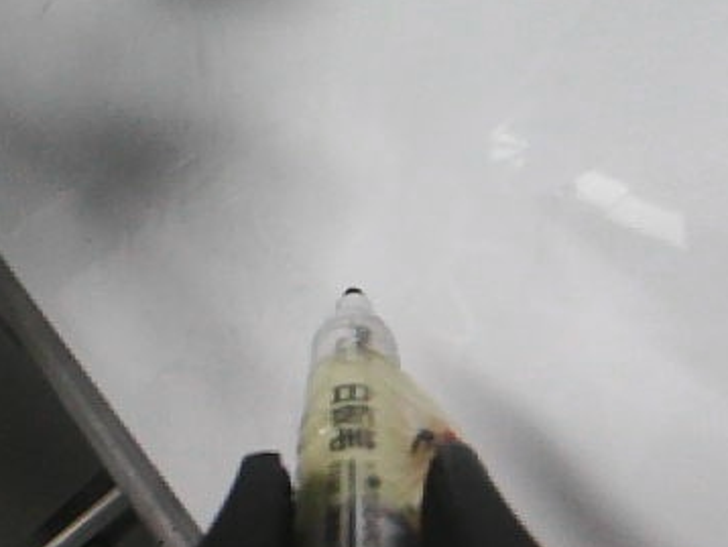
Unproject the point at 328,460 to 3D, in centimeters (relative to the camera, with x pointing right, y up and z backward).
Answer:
(-0.4, -2.1, -11.3)

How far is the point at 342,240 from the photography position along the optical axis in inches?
12.32

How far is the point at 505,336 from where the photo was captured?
263 millimetres

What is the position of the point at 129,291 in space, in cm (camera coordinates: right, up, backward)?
(-9.8, -0.8, -41.6)

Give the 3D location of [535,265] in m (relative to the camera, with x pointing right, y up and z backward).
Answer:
(0.044, 0.002, -0.255)

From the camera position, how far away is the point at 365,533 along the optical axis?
0.333ft

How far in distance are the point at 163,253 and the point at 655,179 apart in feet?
0.730

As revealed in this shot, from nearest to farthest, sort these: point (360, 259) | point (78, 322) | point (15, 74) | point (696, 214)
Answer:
point (696, 214)
point (360, 259)
point (78, 322)
point (15, 74)

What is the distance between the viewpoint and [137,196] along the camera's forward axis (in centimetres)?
41.4

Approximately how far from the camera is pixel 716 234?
218mm

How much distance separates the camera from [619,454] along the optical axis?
236 mm

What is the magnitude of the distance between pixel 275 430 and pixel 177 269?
8.5 cm

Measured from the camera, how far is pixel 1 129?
526 mm

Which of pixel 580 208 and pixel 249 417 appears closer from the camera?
pixel 580 208

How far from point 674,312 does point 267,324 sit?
15.6 cm

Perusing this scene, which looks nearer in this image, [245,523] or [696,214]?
[245,523]

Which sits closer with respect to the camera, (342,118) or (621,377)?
(621,377)

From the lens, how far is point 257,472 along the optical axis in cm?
10.8

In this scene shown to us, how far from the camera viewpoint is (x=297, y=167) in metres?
0.331

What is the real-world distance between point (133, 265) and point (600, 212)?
0.232 m

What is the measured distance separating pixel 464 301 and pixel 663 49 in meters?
0.085

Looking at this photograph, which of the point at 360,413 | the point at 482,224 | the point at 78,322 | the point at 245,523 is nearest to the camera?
the point at 245,523

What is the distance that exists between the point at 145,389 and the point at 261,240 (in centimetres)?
9.8
